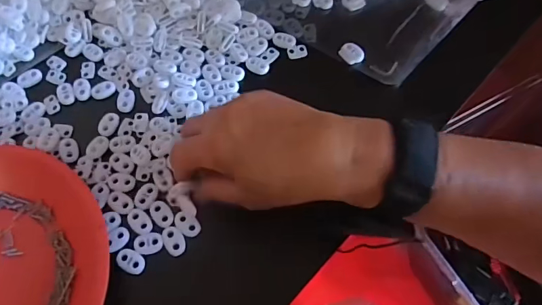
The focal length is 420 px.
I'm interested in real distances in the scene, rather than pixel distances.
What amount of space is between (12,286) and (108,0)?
267mm

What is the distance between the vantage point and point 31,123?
1.133 feet

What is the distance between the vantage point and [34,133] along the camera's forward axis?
13.45 inches

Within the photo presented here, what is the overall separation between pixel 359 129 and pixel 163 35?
0.725 ft

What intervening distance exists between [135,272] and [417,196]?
203mm

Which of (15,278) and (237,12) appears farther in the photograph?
(237,12)

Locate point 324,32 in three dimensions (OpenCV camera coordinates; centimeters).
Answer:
(5.1, -11.9, 41.5)

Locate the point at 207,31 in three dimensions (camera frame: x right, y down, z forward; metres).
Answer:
(-0.062, -0.118, 0.395)

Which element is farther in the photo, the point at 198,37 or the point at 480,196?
the point at 198,37

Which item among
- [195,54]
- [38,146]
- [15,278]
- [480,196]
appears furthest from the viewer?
[195,54]

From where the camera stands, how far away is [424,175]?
26.7cm

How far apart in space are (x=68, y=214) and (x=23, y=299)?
68 millimetres

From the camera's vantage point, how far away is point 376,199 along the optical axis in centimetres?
26.9

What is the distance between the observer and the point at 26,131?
1.128 feet

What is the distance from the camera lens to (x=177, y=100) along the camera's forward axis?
0.365 metres

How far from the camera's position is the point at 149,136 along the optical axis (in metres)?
0.354

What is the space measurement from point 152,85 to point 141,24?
67mm

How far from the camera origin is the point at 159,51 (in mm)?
388

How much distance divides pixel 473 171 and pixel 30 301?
1.037 feet

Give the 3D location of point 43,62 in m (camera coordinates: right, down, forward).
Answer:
(-0.220, -0.087, 0.377)

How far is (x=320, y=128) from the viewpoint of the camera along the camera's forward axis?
0.275 metres

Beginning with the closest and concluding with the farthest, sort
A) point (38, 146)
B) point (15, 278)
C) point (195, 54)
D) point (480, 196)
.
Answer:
1. point (480, 196)
2. point (15, 278)
3. point (38, 146)
4. point (195, 54)

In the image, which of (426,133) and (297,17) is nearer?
(426,133)
